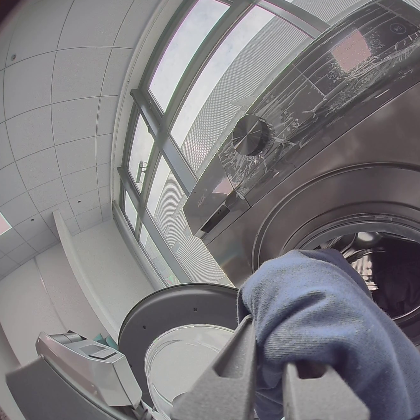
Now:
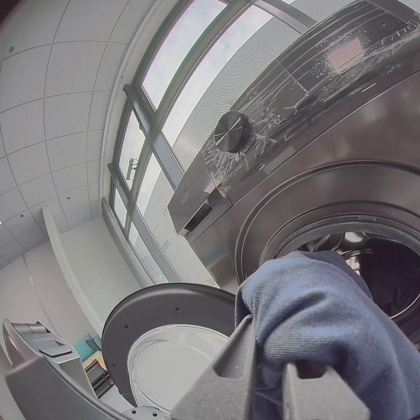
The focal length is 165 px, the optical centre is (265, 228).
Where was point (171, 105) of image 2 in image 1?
[179, 108]
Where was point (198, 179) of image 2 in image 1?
[215, 182]
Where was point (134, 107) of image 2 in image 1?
[142, 110]
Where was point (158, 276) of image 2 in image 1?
[169, 276]
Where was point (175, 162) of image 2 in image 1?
[185, 164]
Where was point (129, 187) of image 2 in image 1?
[139, 190]
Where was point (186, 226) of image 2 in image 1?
[202, 228]
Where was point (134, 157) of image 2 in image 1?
[143, 160]
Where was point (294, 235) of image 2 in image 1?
[313, 235]
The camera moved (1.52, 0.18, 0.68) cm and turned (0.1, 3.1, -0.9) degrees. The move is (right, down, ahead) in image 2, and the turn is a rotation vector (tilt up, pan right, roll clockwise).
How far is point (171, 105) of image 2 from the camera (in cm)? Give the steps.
Match in image 1: (179, 108)
Lens distortion: too large to triangulate
Depth by eye ≈ 116.5 cm
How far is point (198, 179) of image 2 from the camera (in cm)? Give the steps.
Match in image 1: (215, 182)
Lens distortion: too large to triangulate
Depth by eye ≈ 28.2 cm
